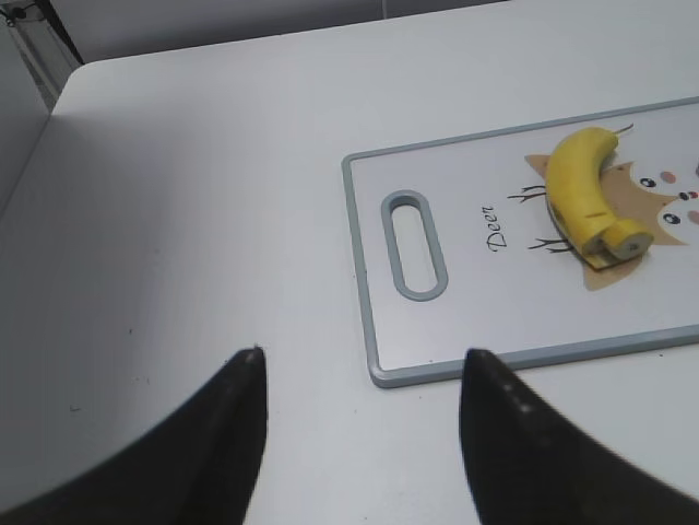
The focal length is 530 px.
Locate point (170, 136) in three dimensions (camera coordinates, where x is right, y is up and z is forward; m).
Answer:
(-0.181, 0.109, 0.533)

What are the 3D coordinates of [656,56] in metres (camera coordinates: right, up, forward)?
(0.304, 0.190, 0.541)

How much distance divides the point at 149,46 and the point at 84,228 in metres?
0.288

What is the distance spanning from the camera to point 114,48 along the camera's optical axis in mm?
641

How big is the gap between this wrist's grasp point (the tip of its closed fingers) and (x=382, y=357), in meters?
0.243

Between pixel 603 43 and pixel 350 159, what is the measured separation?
0.306 metres

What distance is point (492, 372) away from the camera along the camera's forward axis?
0.103 metres

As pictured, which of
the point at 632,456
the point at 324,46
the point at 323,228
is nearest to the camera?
the point at 632,456

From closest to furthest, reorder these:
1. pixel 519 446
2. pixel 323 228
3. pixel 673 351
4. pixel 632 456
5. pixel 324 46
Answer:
pixel 519 446 → pixel 632 456 → pixel 673 351 → pixel 323 228 → pixel 324 46

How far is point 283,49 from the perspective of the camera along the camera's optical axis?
24.12 inches

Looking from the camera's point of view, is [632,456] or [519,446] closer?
[519,446]

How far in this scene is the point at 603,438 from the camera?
12.59 inches

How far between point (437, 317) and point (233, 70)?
1.249 ft

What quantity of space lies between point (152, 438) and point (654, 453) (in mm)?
321

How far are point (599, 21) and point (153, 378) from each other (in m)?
0.570

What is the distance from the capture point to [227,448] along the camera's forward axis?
90mm

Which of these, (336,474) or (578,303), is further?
(578,303)

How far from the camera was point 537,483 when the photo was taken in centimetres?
7.4

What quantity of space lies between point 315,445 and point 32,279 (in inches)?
10.72

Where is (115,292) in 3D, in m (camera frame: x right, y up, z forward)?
(-0.185, -0.036, 0.418)

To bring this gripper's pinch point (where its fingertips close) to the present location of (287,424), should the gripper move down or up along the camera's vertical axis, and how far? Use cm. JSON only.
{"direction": "down", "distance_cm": 8.1}

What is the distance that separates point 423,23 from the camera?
620mm

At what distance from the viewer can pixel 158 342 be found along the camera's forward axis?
0.387 metres

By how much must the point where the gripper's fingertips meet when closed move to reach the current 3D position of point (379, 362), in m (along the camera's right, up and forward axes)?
(0.015, -0.045, 0.237)

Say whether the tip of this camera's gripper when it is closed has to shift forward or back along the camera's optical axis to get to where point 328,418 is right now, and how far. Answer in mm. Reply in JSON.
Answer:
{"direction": "forward", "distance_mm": 221}

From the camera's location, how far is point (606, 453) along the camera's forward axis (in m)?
0.078
